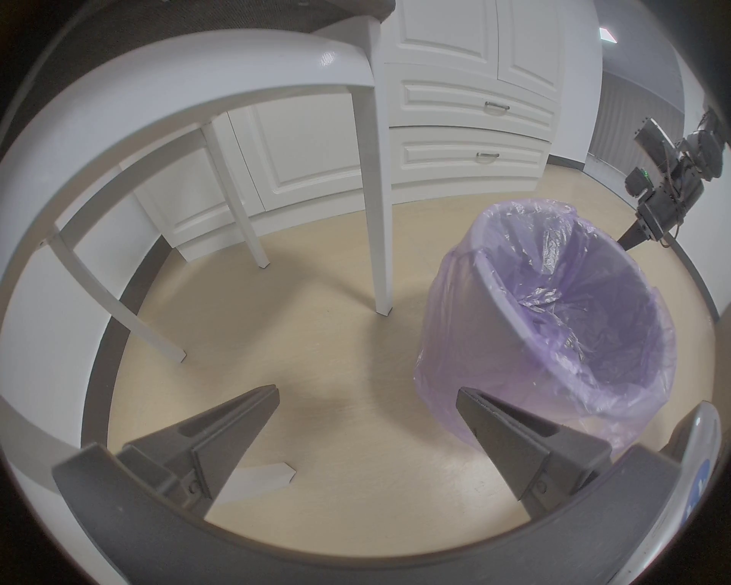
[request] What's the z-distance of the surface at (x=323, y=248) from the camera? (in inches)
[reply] about 21.4 inches
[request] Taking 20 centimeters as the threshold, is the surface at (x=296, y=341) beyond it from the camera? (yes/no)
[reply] yes
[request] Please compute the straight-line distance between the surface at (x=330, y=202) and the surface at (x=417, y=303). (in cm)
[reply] about 44.3 centimeters
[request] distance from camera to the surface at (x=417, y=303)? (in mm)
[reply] about 396 millimeters
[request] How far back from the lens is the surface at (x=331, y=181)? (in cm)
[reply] about 54.8 centimeters
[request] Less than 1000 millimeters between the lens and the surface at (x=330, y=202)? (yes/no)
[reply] yes
